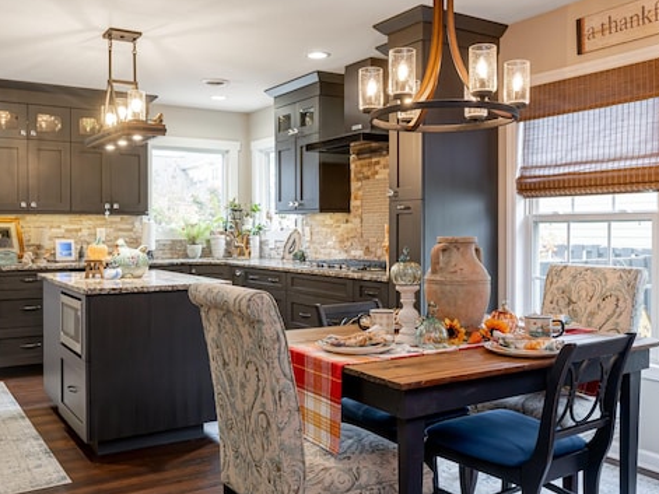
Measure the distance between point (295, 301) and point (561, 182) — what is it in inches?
95.6

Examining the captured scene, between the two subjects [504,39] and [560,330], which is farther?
[504,39]

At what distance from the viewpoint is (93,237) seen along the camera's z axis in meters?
6.60

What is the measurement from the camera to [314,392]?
211 cm

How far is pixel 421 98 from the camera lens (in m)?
2.31

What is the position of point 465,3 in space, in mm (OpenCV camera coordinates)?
(768, -1377, 3755)

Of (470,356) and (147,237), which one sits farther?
(147,237)

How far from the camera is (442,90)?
13.0 feet

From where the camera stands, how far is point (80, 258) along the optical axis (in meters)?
6.38

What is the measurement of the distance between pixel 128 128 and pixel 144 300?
103 cm

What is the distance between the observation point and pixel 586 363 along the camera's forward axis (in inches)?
85.1

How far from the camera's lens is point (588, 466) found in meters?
2.23

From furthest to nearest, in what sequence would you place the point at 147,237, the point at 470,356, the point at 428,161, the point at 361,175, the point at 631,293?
the point at 147,237
the point at 361,175
the point at 428,161
the point at 631,293
the point at 470,356

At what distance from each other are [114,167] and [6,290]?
4.85 ft

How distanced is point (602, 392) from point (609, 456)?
1559 mm

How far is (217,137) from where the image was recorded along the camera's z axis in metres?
7.27

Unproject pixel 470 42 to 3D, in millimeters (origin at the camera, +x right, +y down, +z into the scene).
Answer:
(873, -1261, 4096)

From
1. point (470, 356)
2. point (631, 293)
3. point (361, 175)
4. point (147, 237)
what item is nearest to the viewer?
point (470, 356)

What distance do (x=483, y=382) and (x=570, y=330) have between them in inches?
32.3

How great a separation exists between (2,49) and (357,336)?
3.90m

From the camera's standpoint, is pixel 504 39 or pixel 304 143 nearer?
pixel 504 39

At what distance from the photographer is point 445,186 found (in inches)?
157

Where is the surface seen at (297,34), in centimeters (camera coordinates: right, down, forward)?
(-21, -139, 441)
